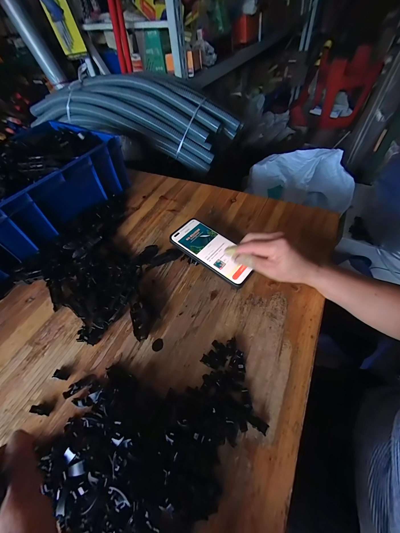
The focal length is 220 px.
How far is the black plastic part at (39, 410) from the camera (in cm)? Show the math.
Edge pixels: (30, 407), (52, 411)
Physical span ≈ 2.9 cm
Span in the image = sqrt((52 - 30)^2 + (411 - 407)^2) = 22 px
Distance = focal length * physical span / span in the image = 220 * 2.9 / 22 = 29.0 cm
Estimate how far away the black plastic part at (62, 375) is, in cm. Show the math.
Edge pixels: (53, 373), (70, 375)
Physical span ≈ 2.4 cm
Span in the image = sqrt((70 - 53)^2 + (375 - 373)^2) = 17 px
Distance = focal length * physical span / span in the image = 220 * 2.4 / 17 = 31.1 cm
